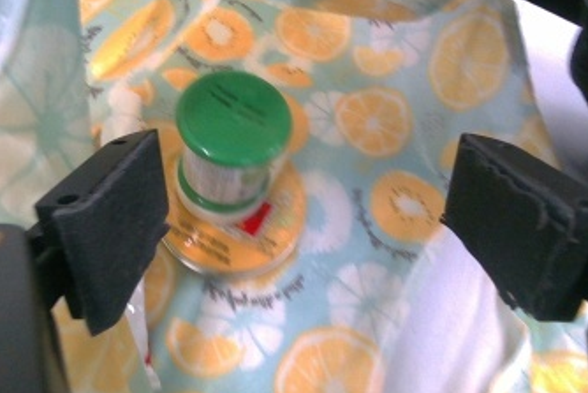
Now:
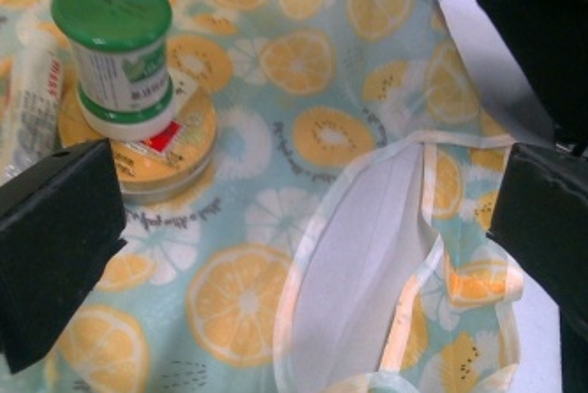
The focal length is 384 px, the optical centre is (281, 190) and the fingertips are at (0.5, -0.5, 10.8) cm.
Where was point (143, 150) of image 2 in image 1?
[237, 234]
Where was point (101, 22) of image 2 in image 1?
[216, 125]
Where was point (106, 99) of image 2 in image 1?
[213, 195]
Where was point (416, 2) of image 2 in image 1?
[508, 75]
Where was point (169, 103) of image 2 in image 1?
[265, 189]
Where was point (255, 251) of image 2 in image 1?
[339, 334]
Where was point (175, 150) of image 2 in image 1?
[267, 234]
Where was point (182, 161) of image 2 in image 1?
[275, 247]
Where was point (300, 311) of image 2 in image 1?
out of view
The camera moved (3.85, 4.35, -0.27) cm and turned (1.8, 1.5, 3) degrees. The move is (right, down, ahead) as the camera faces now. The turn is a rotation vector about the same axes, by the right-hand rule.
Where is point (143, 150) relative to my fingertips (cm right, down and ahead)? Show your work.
Match in image 1: (237, 234)
Lens distortion: small
Corrected for the turn = (237, 234) rotated by (-1.8, -1.5, -3) degrees = (229, 249)
Shift in y = 249 - 150 = 99 px
Pixels from centre = 249 - 190 = 59 px
Depth = (focal length * move down - pixels from centre * move ahead) / shift = (384 * 4.35 - 59 * (-0.27)) / 99 = (1670.4 - (-15.93)) / 99 = 1686.33 / 99 = 17.0 cm
Right of the camera = (x - centre x) * depth / focal length = (143 - 281) * 17.0 / 384 = -6.1 cm
Down from the camera = (y - centre y) * depth / focal length = (150 - 190) * 17.0 / 384 = -1.8 cm
From the fingertips = (right, down, depth) - fingertips = (-6.1, -1.8, 17.0) - (0.5, -0.5, 10.8) = (-6.6, -1.3, 6.2) cm
Between the fingers? no
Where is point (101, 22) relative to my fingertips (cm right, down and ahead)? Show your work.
Match in image 1: (216, 125)
Lens distortion: small
Corrected for the turn = (216, 125) rotated by (-1.8, -1.5, -3) degrees = (203, 141)
Shift in y = 141 - 22 = 119 px
Pixels from centre = 141 - 190 = -49 px
Depth = (focal length * move down - pixels from centre * move ahead) / shift = (384 * 4.35 - (-49) * (-0.27)) / 119 = (1670.4 - 13.23) / 119 = 1657.17 / 119 = 13.9 cm
Right of the camera = (x - centre x) * depth / focal length = (101 - 281) * 13.9 / 384 = -6.5 cm
Down from the camera = (y - centre y) * depth / focal length = (22 - 190) * 13.9 / 384 = -6.1 cm
From the fingertips = (right, down, depth) - fingertips = (-6.5, -6.1, 13.9) - (0.5, -0.5, 10.8) = (-7.0, -5.6, 3.1) cm
Between the fingers? no
